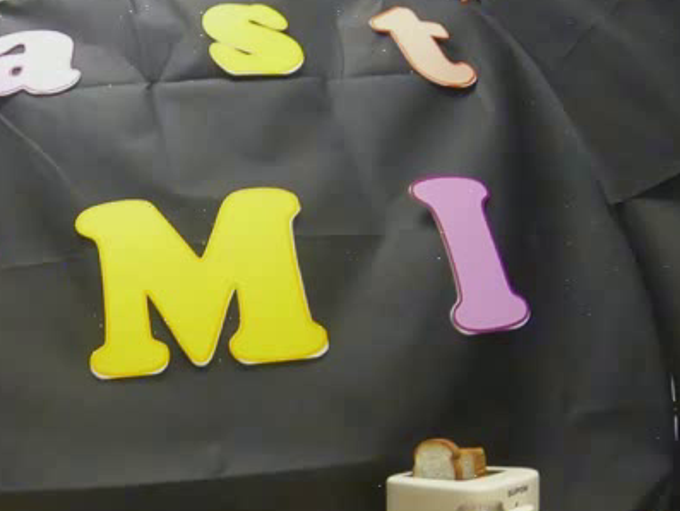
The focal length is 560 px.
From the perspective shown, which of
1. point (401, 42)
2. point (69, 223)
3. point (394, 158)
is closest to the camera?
point (69, 223)

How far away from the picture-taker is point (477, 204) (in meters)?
0.885

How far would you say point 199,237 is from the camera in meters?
0.775

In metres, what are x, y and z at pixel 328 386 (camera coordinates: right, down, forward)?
(-0.013, 0.197, 0.728)

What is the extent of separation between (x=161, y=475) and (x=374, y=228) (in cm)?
51.4

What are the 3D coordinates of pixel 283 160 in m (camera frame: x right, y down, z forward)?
(-0.079, -0.171, 0.877)

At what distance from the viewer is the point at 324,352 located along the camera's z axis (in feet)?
2.453

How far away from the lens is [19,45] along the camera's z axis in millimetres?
894

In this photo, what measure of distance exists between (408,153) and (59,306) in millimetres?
635

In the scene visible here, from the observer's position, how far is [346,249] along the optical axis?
0.825 m

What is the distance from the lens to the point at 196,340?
0.704 m

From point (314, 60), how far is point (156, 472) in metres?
0.863

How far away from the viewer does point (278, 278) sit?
0.777 m

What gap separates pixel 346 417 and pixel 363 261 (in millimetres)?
255

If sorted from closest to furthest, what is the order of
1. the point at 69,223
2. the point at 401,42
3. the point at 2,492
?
1. the point at 2,492
2. the point at 69,223
3. the point at 401,42

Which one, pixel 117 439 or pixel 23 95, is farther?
pixel 23 95

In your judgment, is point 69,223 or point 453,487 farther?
point 69,223

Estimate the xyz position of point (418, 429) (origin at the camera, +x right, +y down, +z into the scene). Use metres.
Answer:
(0.126, 0.257, 0.738)

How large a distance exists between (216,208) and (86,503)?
513 mm

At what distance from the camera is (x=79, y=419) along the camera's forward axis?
1.984 feet

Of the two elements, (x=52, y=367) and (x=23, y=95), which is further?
(x=23, y=95)

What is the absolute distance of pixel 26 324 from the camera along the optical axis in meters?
0.644

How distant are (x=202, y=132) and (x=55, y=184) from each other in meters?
0.261
